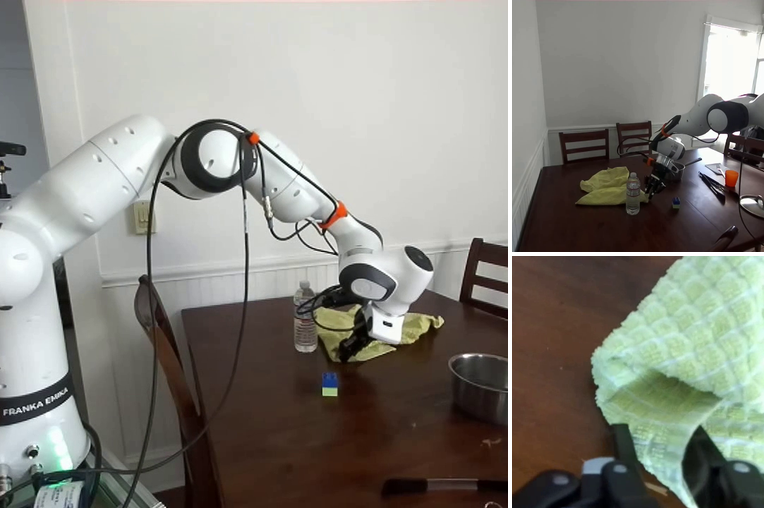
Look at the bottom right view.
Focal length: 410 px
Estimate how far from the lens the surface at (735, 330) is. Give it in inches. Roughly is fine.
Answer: Roughly 6 in from the viewpoint.
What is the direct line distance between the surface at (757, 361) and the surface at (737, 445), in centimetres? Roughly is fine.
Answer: Best guess: 4 cm.
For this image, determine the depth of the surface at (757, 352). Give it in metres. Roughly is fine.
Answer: Maybe 0.17 m.
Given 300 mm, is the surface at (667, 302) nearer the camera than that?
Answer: yep
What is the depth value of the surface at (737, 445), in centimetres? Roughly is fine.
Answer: The depth is 18 cm.
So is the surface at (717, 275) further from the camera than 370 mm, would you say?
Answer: nope
